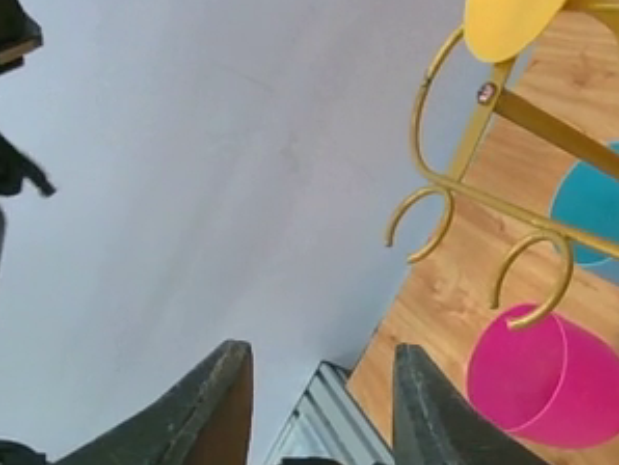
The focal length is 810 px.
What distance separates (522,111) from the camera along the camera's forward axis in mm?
319

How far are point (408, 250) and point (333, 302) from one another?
4.46 inches

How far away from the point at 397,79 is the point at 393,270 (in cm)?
23.5

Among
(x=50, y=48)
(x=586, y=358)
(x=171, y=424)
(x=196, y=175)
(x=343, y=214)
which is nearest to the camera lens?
(x=171, y=424)

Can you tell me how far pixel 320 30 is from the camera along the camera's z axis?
89.0 cm

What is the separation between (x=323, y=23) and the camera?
0.889 m

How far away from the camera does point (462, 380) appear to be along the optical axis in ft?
2.555

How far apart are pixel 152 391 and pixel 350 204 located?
12.75 inches

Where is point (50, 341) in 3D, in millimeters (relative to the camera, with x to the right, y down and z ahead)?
(-286, 122, 912)

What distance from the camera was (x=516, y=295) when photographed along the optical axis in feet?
2.505

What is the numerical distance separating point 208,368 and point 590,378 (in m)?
0.386

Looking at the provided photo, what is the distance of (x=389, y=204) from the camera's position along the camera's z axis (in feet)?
3.232

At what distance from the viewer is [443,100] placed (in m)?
0.957

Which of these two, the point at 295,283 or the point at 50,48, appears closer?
the point at 50,48

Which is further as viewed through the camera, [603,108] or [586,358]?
[603,108]

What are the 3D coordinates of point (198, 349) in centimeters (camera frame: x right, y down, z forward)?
(-13.1, 14.1, 97.1)

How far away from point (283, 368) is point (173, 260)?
0.674 ft

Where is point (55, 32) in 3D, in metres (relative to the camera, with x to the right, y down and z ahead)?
(-0.249, -0.196, 0.813)

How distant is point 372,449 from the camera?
860mm

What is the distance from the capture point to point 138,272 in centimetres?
91.7

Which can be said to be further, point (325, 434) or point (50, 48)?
point (325, 434)

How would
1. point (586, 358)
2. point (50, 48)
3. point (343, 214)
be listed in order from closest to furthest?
point (586, 358), point (50, 48), point (343, 214)

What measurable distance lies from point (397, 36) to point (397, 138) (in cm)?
11.8
